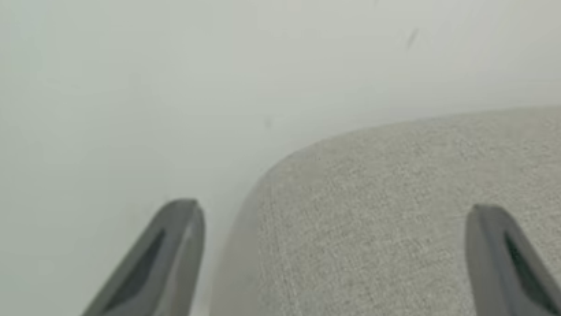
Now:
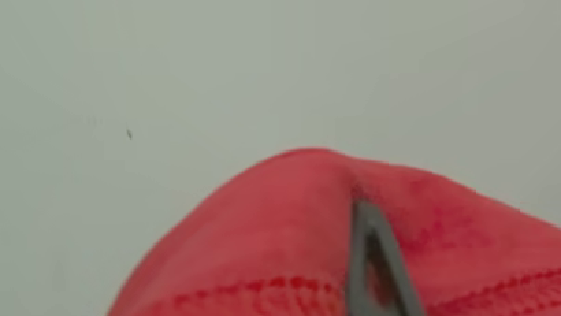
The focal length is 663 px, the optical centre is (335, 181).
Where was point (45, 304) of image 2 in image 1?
out of view
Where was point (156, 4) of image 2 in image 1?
out of view
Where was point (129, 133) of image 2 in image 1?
out of view
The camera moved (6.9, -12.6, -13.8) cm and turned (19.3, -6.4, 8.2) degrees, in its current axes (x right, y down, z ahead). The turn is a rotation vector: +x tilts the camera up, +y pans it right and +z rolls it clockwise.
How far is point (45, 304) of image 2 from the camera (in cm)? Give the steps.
In image 1: out of view, so can't triangulate
Estimated depth ≈ 62.3 cm
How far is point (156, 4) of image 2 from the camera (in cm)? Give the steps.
In image 1: out of view, so can't triangulate
Estimated depth ≈ 59.1 cm
